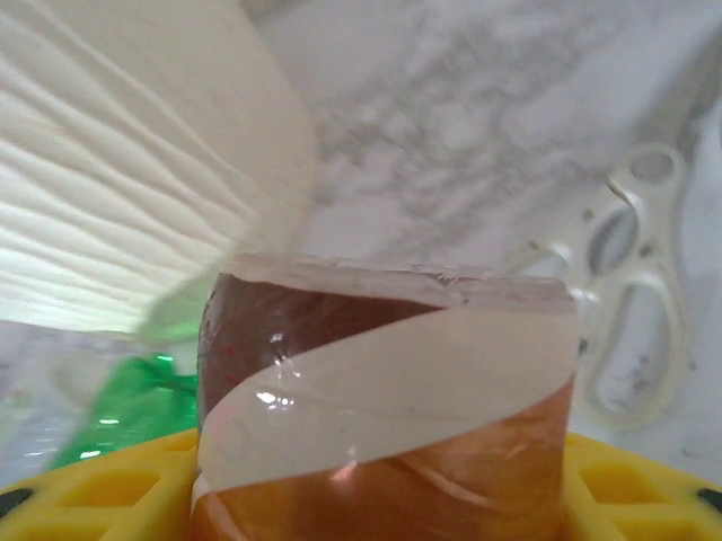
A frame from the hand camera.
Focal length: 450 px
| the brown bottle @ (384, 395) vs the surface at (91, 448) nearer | brown bottle @ (384, 395) |
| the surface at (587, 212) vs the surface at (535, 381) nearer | surface at (535, 381) |
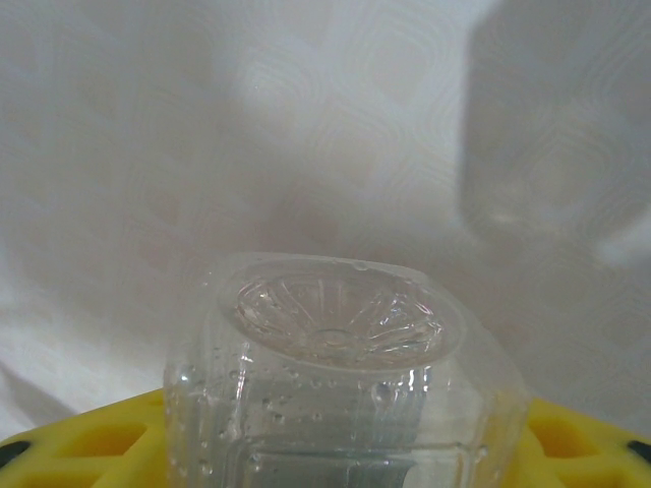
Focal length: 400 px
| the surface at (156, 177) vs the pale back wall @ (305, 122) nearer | pale back wall @ (305, 122) |
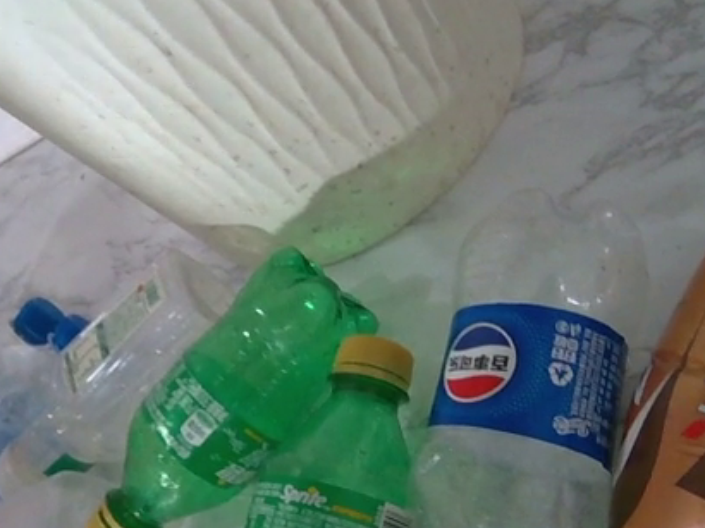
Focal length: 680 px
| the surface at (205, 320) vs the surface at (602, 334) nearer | surface at (602, 334) |
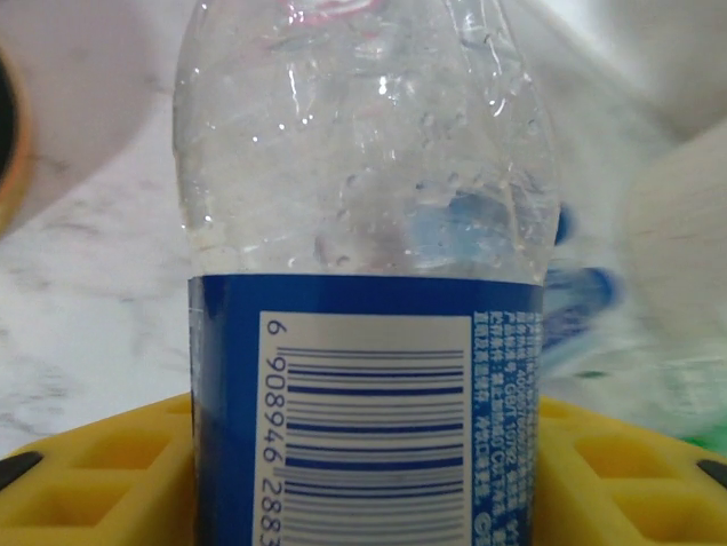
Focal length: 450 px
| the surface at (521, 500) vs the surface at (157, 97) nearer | surface at (521, 500) |
